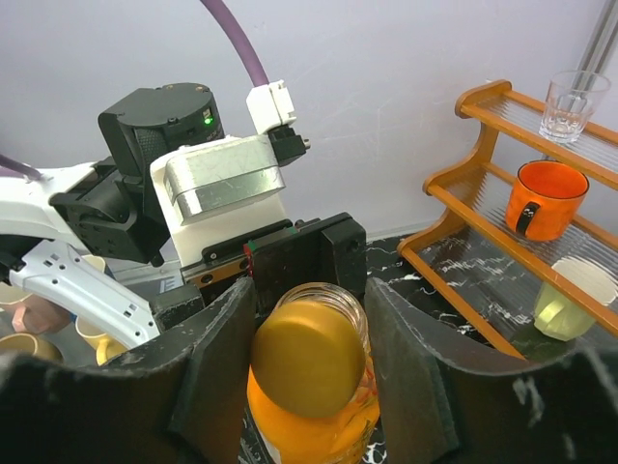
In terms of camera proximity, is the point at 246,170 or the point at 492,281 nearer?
the point at 246,170

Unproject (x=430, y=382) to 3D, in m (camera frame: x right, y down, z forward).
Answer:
(0.021, 0.026, 0.066)

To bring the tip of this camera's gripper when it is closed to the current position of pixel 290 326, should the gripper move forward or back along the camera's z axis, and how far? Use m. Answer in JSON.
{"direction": "back", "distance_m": 0.026}

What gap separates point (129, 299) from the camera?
45.7cm

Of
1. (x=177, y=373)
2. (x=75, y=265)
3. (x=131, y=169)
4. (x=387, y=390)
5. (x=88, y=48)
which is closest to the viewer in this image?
(x=177, y=373)

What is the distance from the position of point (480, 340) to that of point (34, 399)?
0.662 m

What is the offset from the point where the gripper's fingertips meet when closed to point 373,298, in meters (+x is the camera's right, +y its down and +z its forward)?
(0.022, 0.002, -0.021)

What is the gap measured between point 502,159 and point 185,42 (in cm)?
57.0

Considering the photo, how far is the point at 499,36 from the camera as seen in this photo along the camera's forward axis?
0.615m

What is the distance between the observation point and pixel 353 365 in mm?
124

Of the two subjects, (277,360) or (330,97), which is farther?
(330,97)

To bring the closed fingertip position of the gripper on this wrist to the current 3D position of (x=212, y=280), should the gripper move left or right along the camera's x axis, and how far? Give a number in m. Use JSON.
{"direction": "left", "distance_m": 0.047}

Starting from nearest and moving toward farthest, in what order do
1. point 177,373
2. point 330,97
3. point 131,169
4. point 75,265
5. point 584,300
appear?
point 177,373 → point 131,169 → point 75,265 → point 584,300 → point 330,97

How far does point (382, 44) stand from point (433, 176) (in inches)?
8.86

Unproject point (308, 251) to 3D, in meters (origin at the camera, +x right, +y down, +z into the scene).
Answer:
(-0.002, 0.008, 0.198)

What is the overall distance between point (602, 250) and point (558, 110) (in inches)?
8.50

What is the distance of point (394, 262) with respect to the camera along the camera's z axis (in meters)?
0.740

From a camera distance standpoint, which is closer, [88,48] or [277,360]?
[277,360]

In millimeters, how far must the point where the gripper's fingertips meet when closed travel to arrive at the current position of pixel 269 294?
55

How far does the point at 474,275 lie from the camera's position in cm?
70.3

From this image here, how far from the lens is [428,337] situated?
0.281ft

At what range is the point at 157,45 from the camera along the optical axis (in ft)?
1.736

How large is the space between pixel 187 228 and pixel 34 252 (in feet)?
1.133

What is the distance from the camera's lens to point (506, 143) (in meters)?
0.672

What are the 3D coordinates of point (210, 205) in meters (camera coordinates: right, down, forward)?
(-0.036, -0.011, 0.135)

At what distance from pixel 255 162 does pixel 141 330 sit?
15.07 inches

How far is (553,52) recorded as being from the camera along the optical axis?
2.141 ft
